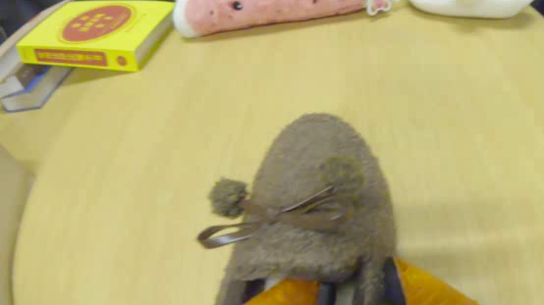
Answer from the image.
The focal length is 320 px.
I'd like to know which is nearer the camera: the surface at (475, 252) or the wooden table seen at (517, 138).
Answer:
the surface at (475, 252)
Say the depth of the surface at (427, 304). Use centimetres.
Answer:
about 9.0 centimetres
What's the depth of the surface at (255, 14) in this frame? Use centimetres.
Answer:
about 38.9 centimetres
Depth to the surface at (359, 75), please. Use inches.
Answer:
about 12.1 inches
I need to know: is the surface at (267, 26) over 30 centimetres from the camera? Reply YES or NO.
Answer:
YES
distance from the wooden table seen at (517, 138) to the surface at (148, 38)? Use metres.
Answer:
about 0.506 metres
